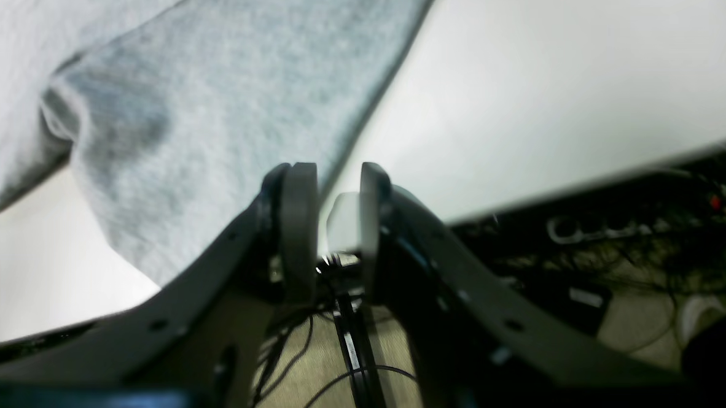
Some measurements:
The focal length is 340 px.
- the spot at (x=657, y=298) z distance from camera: 70.8 cm.
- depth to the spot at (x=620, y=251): 70.9 cm.
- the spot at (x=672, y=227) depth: 61.9 cm.
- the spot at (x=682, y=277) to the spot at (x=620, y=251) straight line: 11.7 cm.
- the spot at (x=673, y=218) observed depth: 61.7 cm.
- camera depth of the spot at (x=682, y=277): 67.7 cm.
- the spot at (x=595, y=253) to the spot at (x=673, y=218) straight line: 14.9 cm.
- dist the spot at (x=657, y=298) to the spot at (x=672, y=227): 18.6 cm.
